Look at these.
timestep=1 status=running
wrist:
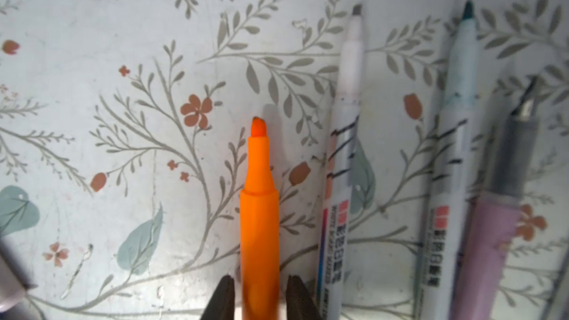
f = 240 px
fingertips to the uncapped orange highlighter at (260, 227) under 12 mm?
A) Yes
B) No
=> B) No
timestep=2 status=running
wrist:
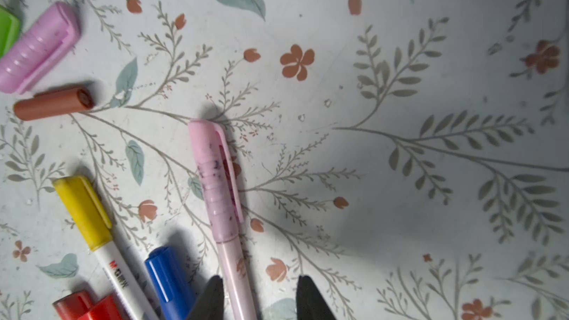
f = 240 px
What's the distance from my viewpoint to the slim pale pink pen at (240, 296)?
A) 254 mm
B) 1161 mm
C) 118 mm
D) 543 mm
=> C) 118 mm
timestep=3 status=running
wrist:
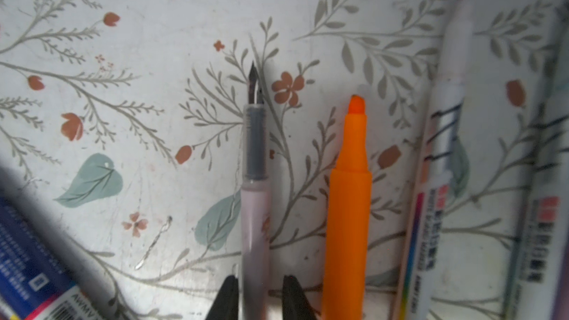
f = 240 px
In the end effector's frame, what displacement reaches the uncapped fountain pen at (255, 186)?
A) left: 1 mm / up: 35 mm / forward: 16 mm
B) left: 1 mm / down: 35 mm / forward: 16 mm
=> A) left: 1 mm / up: 35 mm / forward: 16 mm
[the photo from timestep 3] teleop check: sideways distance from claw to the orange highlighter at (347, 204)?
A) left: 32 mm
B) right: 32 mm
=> B) right: 32 mm
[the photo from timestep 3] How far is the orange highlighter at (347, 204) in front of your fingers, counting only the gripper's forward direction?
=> 7 mm
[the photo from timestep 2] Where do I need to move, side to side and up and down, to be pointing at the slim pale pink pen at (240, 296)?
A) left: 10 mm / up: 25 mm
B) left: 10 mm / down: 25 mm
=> B) left: 10 mm / down: 25 mm
